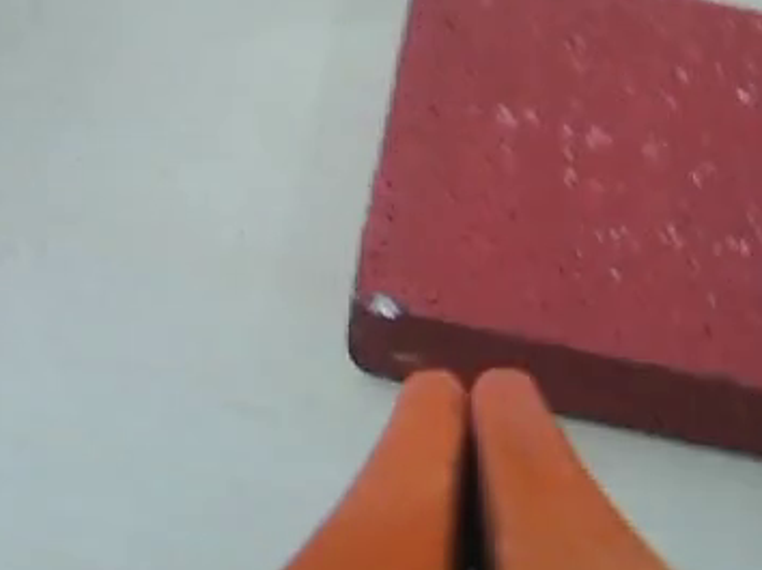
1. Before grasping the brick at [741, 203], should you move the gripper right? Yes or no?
yes
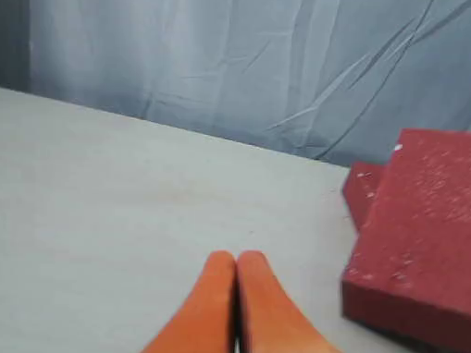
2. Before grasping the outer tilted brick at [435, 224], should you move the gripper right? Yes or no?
yes
